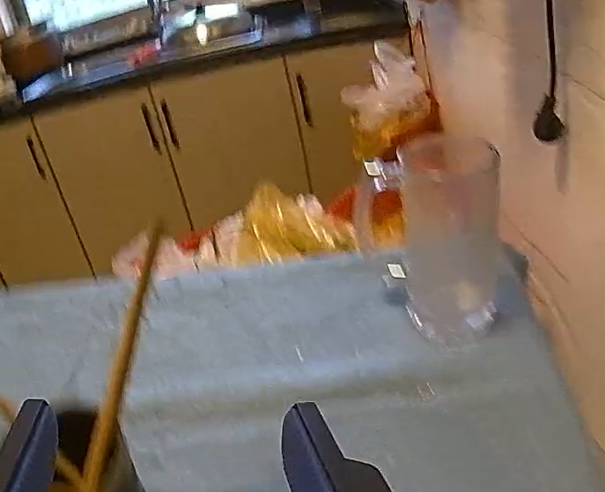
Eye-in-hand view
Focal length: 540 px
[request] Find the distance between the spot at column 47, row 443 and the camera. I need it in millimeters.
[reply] roughly 94 millimeters
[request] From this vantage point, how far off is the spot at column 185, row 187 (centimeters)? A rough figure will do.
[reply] roughly 151 centimeters
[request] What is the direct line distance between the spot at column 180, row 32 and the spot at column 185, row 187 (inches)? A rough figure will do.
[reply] roughly 18 inches
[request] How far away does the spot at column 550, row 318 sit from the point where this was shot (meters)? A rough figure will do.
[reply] roughly 0.69 meters
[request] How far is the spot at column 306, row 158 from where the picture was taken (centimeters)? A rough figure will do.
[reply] roughly 148 centimeters
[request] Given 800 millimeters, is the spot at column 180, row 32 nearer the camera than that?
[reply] no
